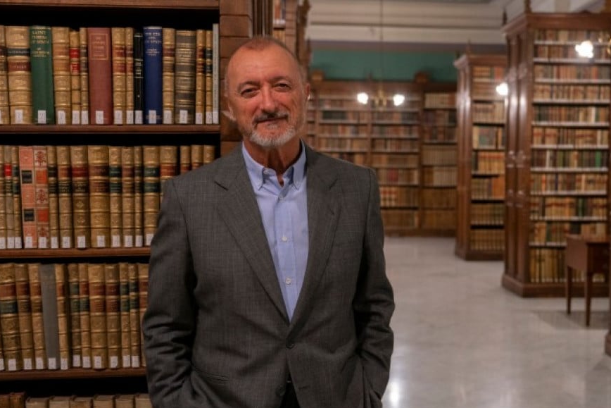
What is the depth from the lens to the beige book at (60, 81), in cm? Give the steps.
Opposite edges: (60, 26), (63, 124)
Physical span parallel to the image plane ≈ 32.0 cm
Span in pixels = √((63 − 60)² + (124 − 26)²) = 98 px
Focal length ≈ 810 px
Distance = focal length × physical span / span in pixels = 810 × 32.0 / 98 = 264.5 cm
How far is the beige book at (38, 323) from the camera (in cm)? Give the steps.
Opposite edges: (33, 263), (41, 369)
Physical span parallel to the image plane ≈ 35.2 cm
Span in pixels = √((41 − 33)² + (369 − 263)²) = 106 px
Distance = focal length × physical span / span in pixels = 810 × 35.2 / 106 = 269.0 cm
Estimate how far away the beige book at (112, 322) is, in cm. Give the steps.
Opposite edges: (111, 264), (115, 368)
Physical span parallel to the image plane ≈ 34.7 cm
Span in pixels = √((115 − 111)² + (368 − 264)²) = 104 px
Distance = focal length × physical span / span in pixels = 810 × 34.7 / 104 = 270.3 cm
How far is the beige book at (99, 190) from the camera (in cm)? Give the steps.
Opposite edges: (97, 145), (98, 247)
Physical span parallel to the image plane ≈ 33.6 cm
Span in pixels = √((98 − 97)² + (247 − 145)²) = 102 px
Distance = focal length × physical span / span in pixels = 810 × 33.6 / 102 = 266.8 cm
